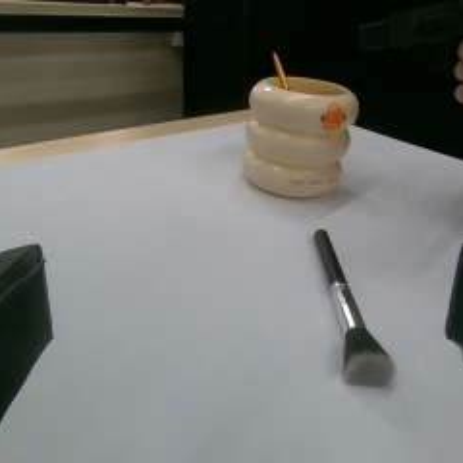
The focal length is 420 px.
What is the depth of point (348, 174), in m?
0.470
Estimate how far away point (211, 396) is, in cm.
20.2
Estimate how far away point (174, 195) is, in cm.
38.7
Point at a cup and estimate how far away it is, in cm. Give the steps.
Pixel: (296, 132)
Endpoints: (245, 130), (348, 143)
Size in pixels = sqrt((348 - 245)^2 + (143 - 130)^2) = 104 px
Actual size: about 9.6 cm
Depth = focal length * actual size / size in pixels = 420 * 9.6 / 104 = 38.8 cm
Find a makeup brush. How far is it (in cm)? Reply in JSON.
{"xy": [367, 361], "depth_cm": 20.9}
